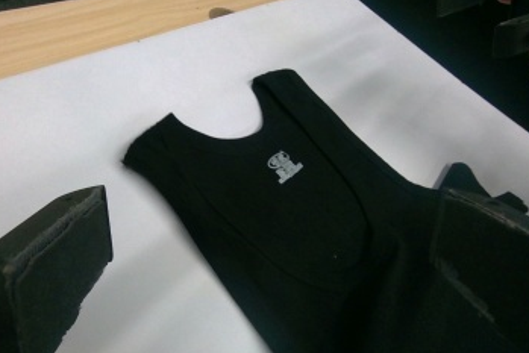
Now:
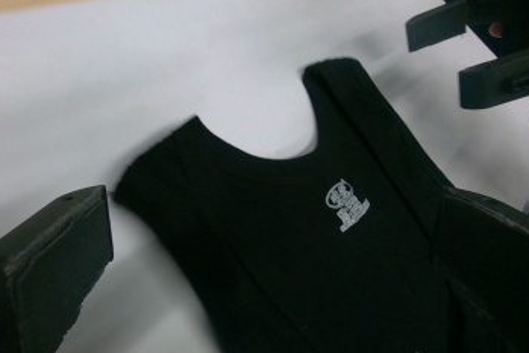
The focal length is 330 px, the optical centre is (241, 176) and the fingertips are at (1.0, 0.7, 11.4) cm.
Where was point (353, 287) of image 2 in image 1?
[289, 216]
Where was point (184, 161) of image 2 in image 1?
[165, 140]
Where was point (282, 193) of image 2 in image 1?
[235, 159]
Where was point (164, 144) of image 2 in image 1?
[152, 130]
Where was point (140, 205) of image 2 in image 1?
[139, 164]
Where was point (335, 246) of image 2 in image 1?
[275, 192]
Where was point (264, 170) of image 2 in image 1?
[221, 146]
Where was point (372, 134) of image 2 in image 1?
[305, 119]
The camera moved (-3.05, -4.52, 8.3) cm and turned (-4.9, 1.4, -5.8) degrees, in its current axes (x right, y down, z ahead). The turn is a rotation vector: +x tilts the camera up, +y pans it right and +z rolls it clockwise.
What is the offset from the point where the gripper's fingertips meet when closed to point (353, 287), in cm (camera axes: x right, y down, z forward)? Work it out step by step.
Same point in image 1: (289, 216)
Lens distortion: small
Corrected for the turn = (289, 216) rotated by (4.9, -1.4, 5.8) degrees = (278, 192)
Shift in y = 192 - 287 = -95 px
Pixels from centre = 192 - 176 = 16 px
Depth = (focal length × move down - pixels from centre × move ahead) / shift = (330 × (-4.52) - 16 × 8.3) / (-95) = (-1491.6 - 132.8) / (-95) = -1624.4 / (-95) = 17.1 cm
Right of the camera = (x - centre x) × depth / focal length = (353 - 241) × 17.1 / 330 = 5.8 cm
Down from the camera = (y - centre y) × depth / focal length = (287 - 176) × 17.1 / 330 = 5.8 cm
Offset = (right, down, depth) - fingertips = (5.8, 5.8, 17.1) - (1.0, 0.7, 11.4) = (4.8, 5.1, 5.7) cm
If I closed now, would that point be between the fingertips? no
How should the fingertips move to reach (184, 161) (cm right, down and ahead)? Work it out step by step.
Same point in image 1: (165, 140)
Lens distortion: small
Corrected for the turn = (165, 140) rotated by (4.9, -1.4, 5.8) degrees = (161, 103)
Shift in y = 103 - 161 = -58 px
Pixels from centre = 103 - 176 = -73 px
Depth = (focal length × move down - pixels from centre × move ahead) / shift = (330 × (-4.52) - (-73) × 8.3) / (-58) = (-1491.6 - (-605.9)) / (-58) = -885.7 / (-58) = 15.3 cm
Right of the camera = (x - centre x) × depth / focal length = (184 - 241) × 15.3 / 330 = -2.6 cm
Down from the camera = (y - centre y) × depth / focal length = (161 - 176) × 15.3 / 330 = -0.7 cm
Offset = (right, down, depth) - fingertips = (-2.6, -0.7, 15.3) - (1.0, 0.7, 11.4) = (-3.6, -1.4, 3.9) cm
If I closed now, would that point be between the fingertips? no
